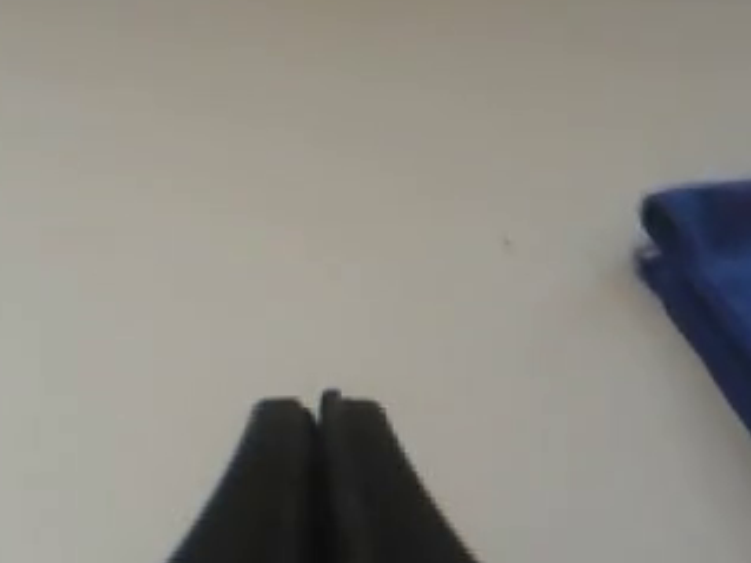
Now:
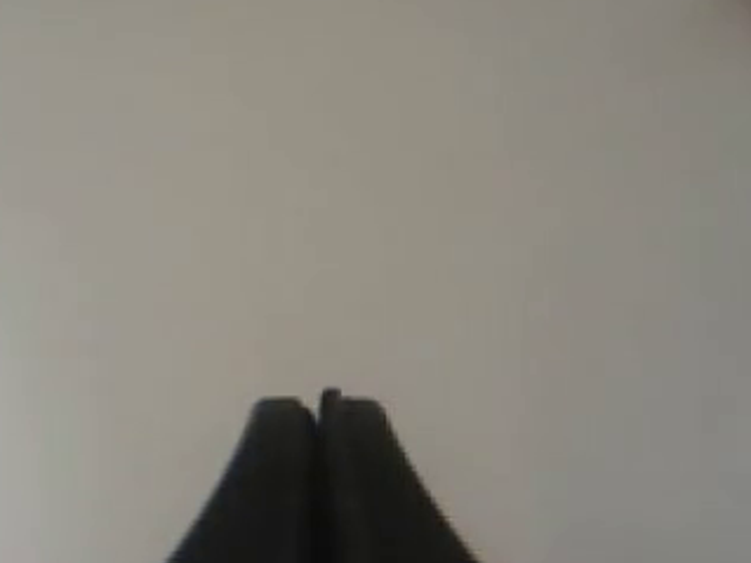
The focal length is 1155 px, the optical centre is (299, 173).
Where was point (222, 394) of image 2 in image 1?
out of view
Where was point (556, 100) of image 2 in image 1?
[447, 389]
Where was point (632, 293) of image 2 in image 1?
out of view
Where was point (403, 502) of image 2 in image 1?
on the gripper
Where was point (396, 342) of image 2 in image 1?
out of view
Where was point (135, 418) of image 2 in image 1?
out of view
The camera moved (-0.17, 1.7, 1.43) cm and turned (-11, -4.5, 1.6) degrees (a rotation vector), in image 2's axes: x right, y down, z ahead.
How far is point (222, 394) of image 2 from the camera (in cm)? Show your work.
Same point in image 1: out of view, so can't triangulate
Estimated depth ≈ 26.3 cm
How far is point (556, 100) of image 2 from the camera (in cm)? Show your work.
Same point in image 1: (447, 389)
Lens distortion: small
With the camera's turn undone = (447, 389) rotated by (11, 4.5, -1.6) degrees = (540, 161)
Parallax in y = 161 - 100 = 61 px
Pixels from centre = 161 - 173 = -12 px
Depth = (focal length × move down - pixels from centre × move ahead) / parallax = (1155 × 1.7 - (-12) × 1.43) / 61 = (1963.5 - (-17.16)) / 61 = 1980.66 / 61 = 32.5 cm
